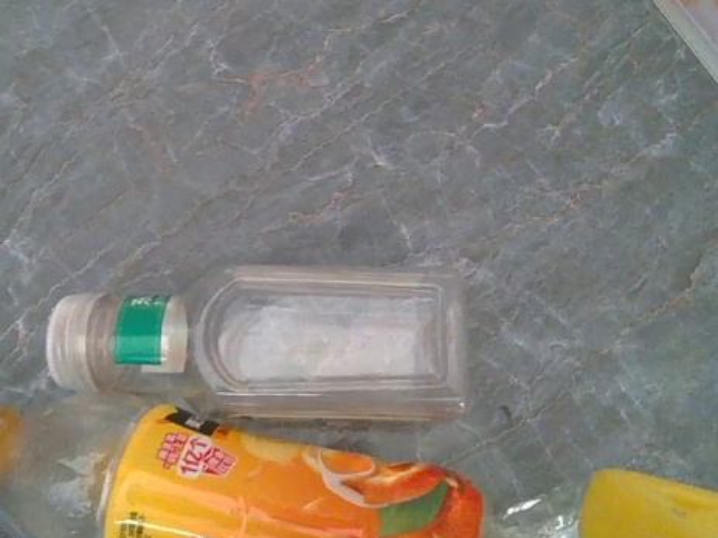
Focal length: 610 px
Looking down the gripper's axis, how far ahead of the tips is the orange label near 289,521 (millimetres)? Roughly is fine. 73 millimetres
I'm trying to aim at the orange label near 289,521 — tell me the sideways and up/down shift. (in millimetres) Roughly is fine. right 3 millimetres and down 89 millimetres
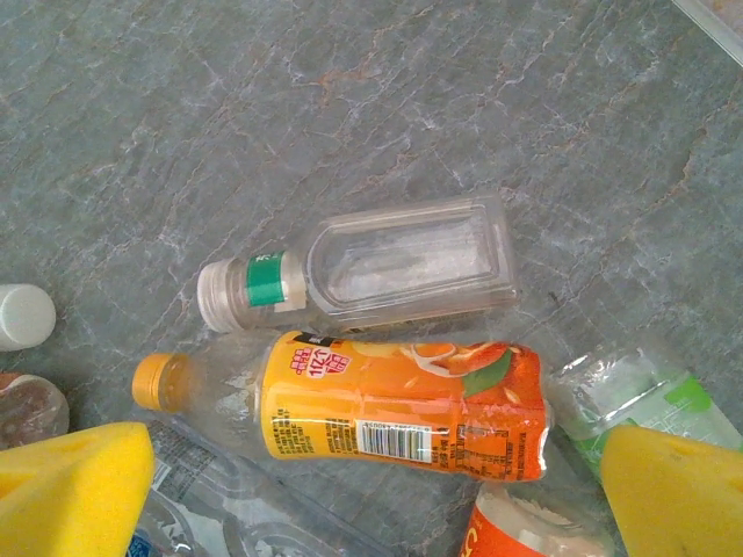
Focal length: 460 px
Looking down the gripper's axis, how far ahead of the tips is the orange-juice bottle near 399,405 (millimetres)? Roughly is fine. 82 millimetres
